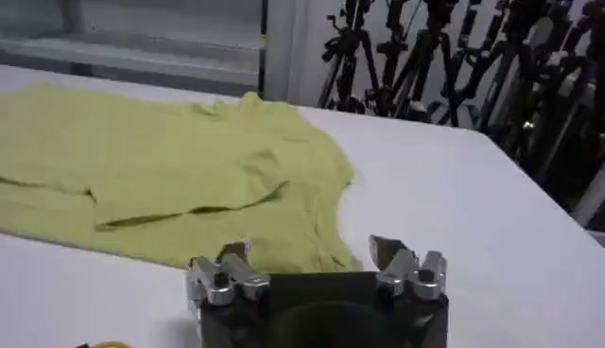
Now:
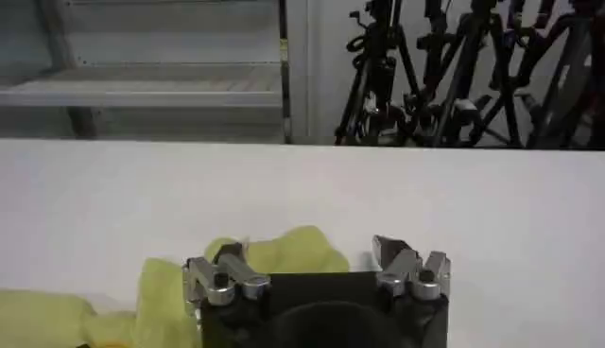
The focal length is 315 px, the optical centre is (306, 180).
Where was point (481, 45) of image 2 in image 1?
[432, 58]
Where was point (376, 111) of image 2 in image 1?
[338, 100]
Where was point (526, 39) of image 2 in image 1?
[473, 58]
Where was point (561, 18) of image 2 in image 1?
[497, 44]
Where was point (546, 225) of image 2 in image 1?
[386, 152]
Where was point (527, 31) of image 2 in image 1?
[475, 52]
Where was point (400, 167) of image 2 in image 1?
[316, 118]
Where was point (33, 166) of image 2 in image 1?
[62, 88]
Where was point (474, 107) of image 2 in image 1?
[424, 109]
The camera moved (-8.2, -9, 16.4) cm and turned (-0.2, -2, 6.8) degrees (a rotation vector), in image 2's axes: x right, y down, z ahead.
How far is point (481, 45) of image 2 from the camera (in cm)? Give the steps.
Same point in image 1: (432, 58)
Lens distortion: small
Without the rotation = (432, 58) rotated by (0.2, 2, -6.8) degrees = (429, 40)
Parallax in x = 429 − 481 = -52 px
Pixels from centre = 429 − 306 = 123 px
Depth = (focal length × move right − pixels from centre × move ahead) ÷ parallax = (315 × (-8.2) − 123 × 16.4) ÷ (-52) = (-2583 − 2017.2) ÷ (-52) = -4600.2 ÷ (-52) = 88.5 cm
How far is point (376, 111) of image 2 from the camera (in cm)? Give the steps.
Same point in image 1: (338, 100)
Lens distortion: small
Without the rotation = (338, 100) rotated by (0.2, 2, -6.8) degrees = (339, 95)
Parallax in x = 339 − 376 = -37 px
Pixels from centre = 339 − 306 = 33 px
Depth = (focal length × move right − pixels from centre × move ahead) ÷ parallax = (315 × (-8.2) − 33 × 16.4) ÷ (-37) = (-2583 − 541.2) ÷ (-37) = -3124.2 ÷ (-37) = 84.4 cm
